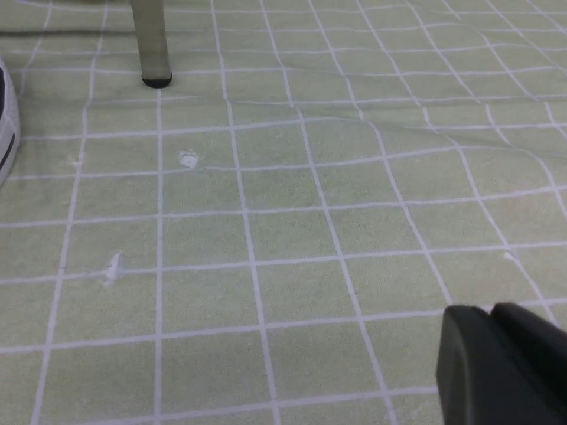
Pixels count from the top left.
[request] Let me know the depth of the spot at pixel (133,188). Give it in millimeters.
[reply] Roughly 313mm.
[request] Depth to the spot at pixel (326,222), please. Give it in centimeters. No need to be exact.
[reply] 30cm, roughly.
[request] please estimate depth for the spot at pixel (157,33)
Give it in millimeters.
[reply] The camera is 368mm from the spot at pixel (157,33).
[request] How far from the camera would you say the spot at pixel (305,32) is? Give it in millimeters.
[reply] Approximately 483mm.
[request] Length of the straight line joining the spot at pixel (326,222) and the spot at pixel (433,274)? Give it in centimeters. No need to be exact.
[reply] ~6cm
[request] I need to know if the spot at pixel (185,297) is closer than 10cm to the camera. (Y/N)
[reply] N
